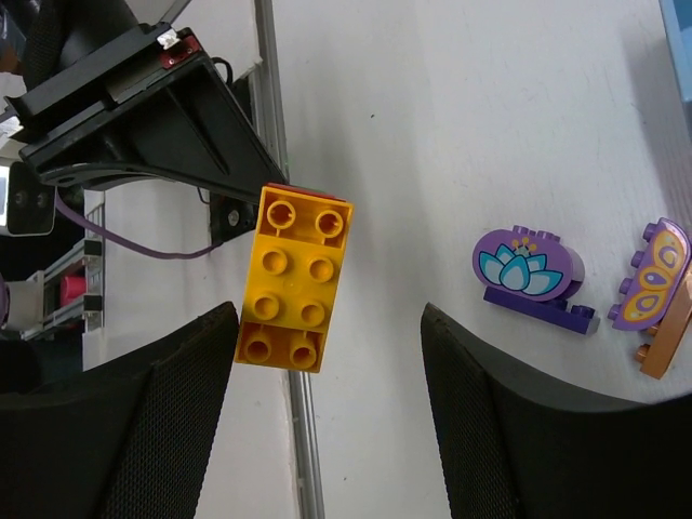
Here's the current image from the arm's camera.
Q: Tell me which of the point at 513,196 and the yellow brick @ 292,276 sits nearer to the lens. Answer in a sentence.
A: Pretty sure it's the yellow brick @ 292,276.
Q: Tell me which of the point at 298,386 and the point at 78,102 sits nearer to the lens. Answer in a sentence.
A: Pretty sure it's the point at 78,102.
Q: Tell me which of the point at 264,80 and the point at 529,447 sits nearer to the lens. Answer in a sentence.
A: Pretty sure it's the point at 529,447.
